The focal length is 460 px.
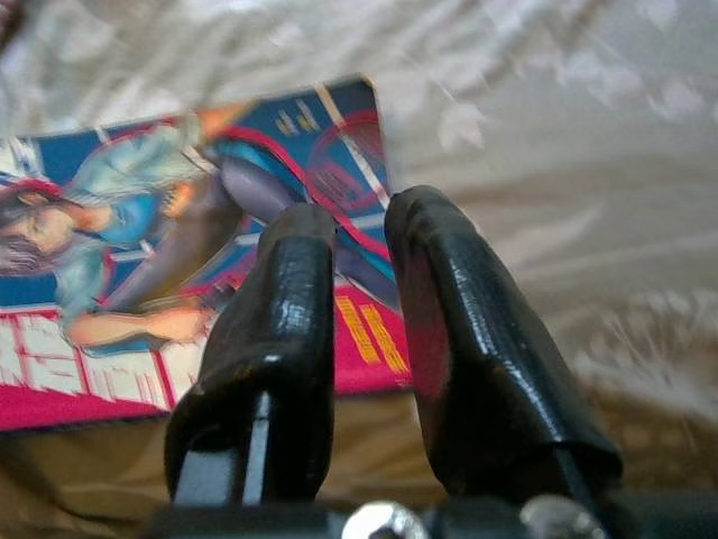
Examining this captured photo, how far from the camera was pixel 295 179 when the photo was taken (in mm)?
210

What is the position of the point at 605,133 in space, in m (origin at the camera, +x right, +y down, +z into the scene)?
(0.122, -0.064, 0.220)

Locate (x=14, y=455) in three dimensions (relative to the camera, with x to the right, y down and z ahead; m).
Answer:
(-0.146, 0.082, 0.190)

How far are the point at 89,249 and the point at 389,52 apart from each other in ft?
0.620

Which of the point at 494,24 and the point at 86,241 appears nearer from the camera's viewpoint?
the point at 86,241

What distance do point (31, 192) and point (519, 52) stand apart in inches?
10.41

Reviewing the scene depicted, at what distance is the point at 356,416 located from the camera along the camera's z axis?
0.614 ft

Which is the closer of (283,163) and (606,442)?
(606,442)

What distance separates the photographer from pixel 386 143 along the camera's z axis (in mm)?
227

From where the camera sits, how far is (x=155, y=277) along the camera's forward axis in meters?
0.197

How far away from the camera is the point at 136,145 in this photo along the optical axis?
0.227 meters

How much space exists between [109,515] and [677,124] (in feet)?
1.072

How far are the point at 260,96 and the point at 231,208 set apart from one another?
79 millimetres

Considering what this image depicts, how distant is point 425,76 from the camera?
24.6 cm

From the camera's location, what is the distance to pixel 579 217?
203 millimetres

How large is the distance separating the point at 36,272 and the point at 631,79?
30.6cm

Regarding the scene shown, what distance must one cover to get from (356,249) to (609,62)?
0.576 feet

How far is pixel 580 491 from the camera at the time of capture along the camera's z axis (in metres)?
0.062

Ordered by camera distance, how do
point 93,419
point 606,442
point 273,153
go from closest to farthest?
point 606,442, point 93,419, point 273,153

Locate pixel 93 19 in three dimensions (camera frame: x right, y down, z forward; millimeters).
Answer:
(-172, -158, 291)

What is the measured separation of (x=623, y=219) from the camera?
0.658 ft

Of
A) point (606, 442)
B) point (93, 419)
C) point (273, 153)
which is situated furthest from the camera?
point (273, 153)

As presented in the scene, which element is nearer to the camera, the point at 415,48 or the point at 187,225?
the point at 187,225
